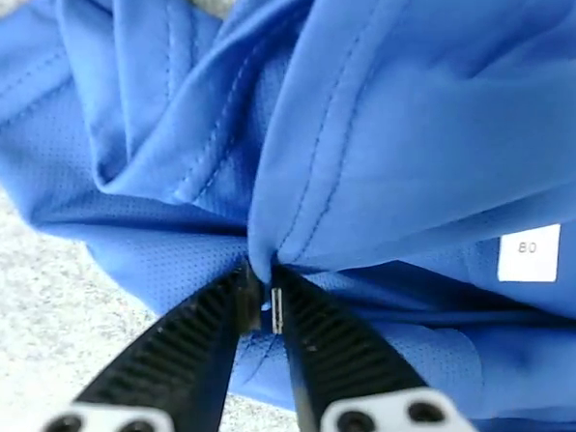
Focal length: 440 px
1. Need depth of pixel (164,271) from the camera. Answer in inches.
4.8
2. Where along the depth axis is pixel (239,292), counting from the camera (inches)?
4.6
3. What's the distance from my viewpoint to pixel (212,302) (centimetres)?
11.0
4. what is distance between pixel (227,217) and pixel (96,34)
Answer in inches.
2.2
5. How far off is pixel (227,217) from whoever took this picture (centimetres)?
12.4
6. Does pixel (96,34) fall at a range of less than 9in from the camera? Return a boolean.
true
